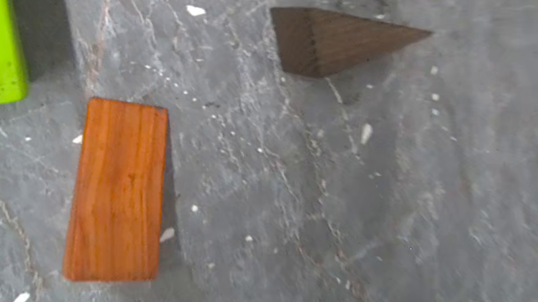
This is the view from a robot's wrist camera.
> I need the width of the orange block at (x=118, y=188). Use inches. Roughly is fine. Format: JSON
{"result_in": 1}
